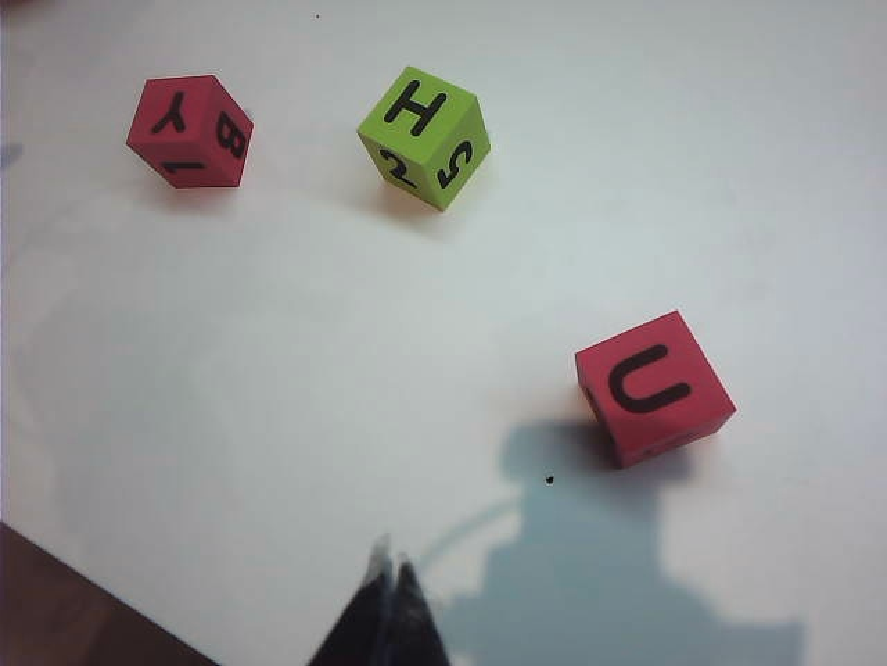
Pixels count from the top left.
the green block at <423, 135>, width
The span of the green block at <423, 135> from edge to edge is 0.067 m.
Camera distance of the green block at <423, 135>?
The green block at <423, 135> lies at roughly 0.345 m from the camera.
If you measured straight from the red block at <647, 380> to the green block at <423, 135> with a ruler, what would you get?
The direct distance between the red block at <647, 380> and the green block at <423, 135> works out to 0.178 m.
